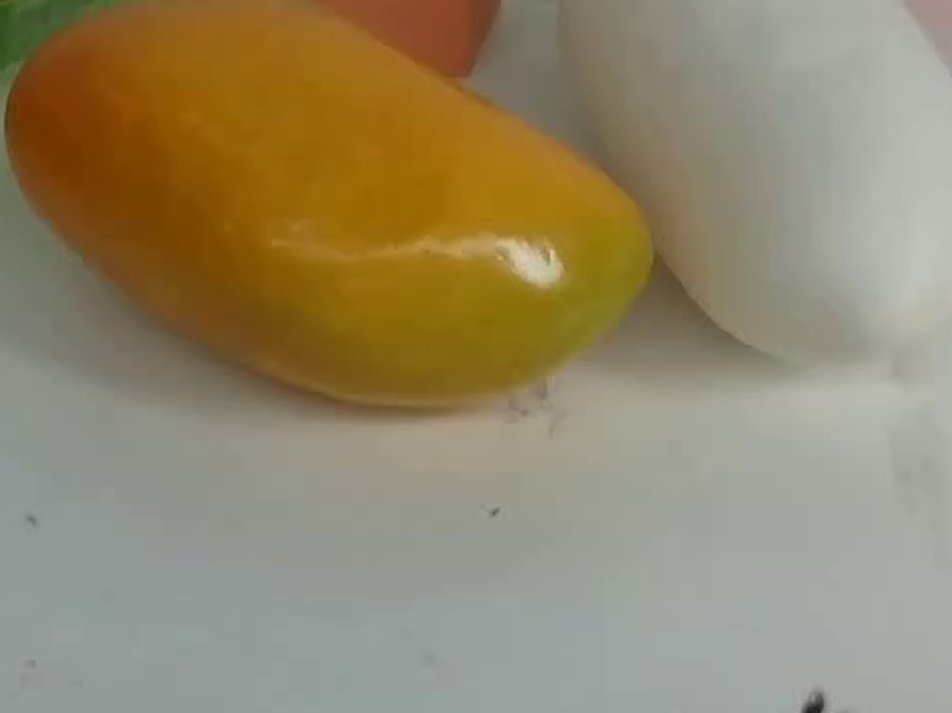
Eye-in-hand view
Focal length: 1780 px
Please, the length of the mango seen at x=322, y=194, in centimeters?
It's about 11.2 cm long.

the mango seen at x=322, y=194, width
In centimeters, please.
6.0 cm or so.

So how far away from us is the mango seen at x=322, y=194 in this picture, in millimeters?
Depth: 288 mm.

